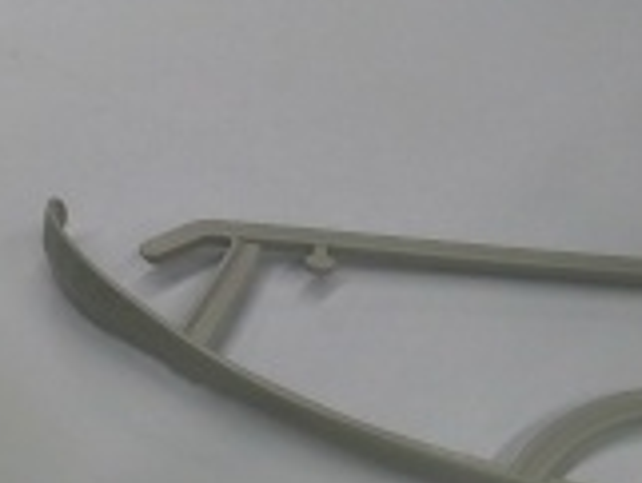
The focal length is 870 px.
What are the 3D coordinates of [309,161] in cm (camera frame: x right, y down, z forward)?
(-0.6, -3.1, 34.3)

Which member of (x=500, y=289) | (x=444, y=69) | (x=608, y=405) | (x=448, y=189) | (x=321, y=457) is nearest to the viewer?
(x=321, y=457)

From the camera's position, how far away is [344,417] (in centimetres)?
25.3

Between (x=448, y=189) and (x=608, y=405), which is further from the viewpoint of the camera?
(x=448, y=189)

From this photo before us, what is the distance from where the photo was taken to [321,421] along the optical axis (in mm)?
252

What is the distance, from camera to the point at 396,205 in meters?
0.33

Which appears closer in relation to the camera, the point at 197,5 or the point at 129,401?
the point at 129,401

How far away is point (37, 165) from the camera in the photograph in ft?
1.07

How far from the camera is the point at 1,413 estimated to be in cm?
24.9

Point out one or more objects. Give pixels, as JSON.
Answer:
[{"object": "hanger", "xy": [352, 441]}]

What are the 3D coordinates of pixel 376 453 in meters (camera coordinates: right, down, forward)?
(0.015, 0.061, 0.252)

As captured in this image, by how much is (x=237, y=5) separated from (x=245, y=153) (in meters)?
0.11

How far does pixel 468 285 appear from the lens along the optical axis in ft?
1.00

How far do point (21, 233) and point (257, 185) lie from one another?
90 mm

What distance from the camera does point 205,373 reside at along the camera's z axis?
0.26 m

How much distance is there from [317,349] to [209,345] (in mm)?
35

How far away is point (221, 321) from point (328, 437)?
0.166 ft

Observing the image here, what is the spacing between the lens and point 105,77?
0.37 metres
